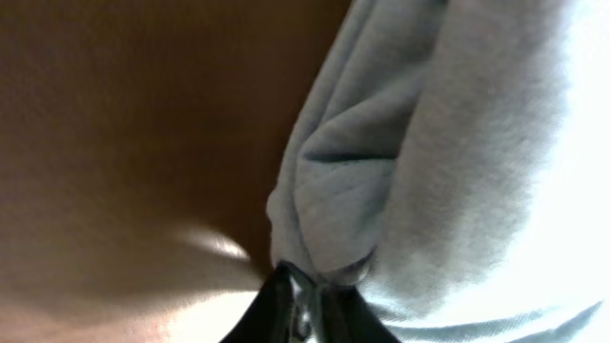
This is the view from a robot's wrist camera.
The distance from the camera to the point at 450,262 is 8.3 centimeters.
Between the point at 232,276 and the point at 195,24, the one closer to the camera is the point at 195,24.
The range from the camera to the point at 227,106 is 7.3 centimeters.
